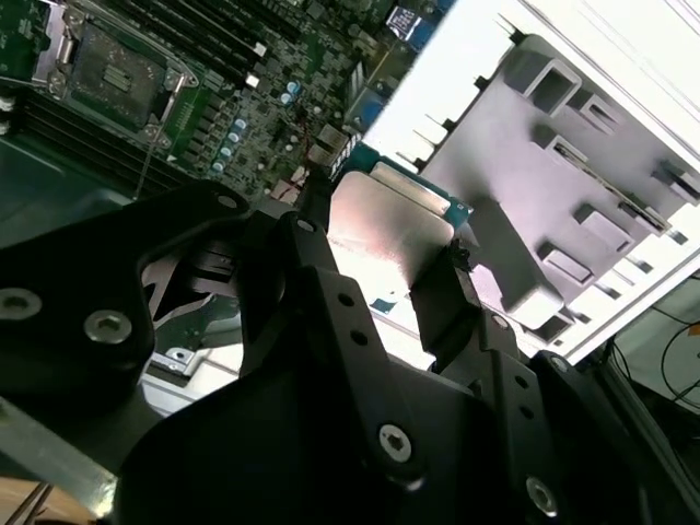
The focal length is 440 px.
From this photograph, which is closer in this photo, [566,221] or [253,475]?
[253,475]

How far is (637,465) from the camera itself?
85 mm

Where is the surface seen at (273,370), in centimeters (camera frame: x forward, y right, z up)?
(7.6, -1.3, -1.9)

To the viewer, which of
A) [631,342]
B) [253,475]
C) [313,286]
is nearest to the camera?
[253,475]

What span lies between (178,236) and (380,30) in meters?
0.272

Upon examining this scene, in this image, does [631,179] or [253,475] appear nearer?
[253,475]

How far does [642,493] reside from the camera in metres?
0.077

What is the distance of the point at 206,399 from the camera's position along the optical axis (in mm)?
67

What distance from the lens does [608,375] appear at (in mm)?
1224

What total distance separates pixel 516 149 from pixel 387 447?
0.352 metres

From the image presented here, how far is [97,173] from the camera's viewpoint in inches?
14.06

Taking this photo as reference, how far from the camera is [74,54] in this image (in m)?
0.307

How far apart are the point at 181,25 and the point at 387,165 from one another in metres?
0.250

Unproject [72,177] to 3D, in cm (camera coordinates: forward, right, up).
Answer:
(35.1, -22.5, 6.8)

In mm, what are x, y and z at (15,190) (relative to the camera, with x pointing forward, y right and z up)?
(306, -237, 50)

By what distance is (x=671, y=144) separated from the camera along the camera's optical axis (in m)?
0.365

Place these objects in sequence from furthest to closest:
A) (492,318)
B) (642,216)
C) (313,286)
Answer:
(642,216), (492,318), (313,286)

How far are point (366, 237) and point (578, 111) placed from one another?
27.3 cm

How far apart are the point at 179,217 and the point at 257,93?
0.858 feet

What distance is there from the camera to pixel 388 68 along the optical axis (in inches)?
8.48

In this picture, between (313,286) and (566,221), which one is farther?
(566,221)

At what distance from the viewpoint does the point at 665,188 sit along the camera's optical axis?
1.243 feet

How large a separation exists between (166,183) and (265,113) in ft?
0.341
